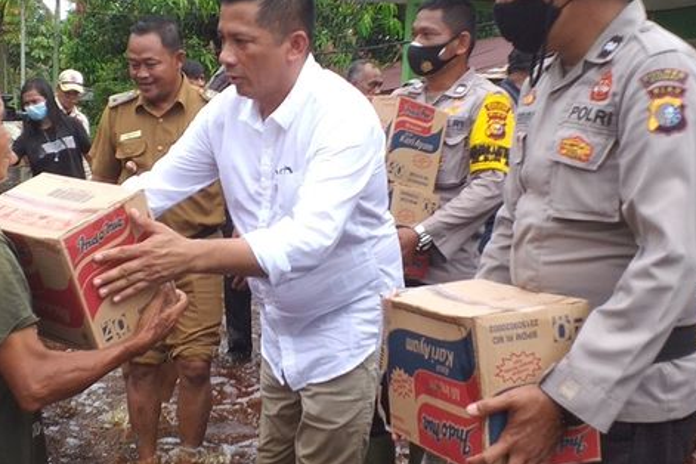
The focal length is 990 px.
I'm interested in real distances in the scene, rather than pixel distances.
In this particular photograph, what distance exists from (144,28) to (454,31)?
1.57 m

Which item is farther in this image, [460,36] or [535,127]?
[460,36]

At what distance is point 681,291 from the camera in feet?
6.32

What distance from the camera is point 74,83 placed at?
28.4 ft

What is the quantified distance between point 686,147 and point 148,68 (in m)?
3.52

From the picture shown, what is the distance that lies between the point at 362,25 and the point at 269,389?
1672 cm

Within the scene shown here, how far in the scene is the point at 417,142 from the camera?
438 centimetres

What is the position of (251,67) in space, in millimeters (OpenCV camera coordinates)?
(-287, -493, 2945)

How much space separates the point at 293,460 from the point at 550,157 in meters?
1.51

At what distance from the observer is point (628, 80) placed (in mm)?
2052

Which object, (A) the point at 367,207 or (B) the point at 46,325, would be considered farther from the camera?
(A) the point at 367,207

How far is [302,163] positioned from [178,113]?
2393 mm

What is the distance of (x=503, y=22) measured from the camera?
225 cm

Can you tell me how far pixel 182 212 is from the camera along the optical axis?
4983 millimetres

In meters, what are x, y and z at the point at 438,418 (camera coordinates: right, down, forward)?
(0.19, 0.40, 2.17)

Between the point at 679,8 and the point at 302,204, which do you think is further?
the point at 679,8

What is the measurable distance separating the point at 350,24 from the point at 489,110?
52.4ft

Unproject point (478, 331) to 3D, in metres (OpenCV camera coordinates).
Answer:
(0.25, 0.20, 1.99)

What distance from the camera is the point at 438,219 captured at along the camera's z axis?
166 inches

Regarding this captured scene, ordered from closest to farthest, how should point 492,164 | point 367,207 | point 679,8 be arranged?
1. point 367,207
2. point 492,164
3. point 679,8

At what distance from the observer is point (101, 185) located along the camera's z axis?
102 inches

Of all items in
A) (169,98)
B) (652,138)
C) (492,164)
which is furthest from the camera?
(169,98)

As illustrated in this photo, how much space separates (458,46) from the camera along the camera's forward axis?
4457mm
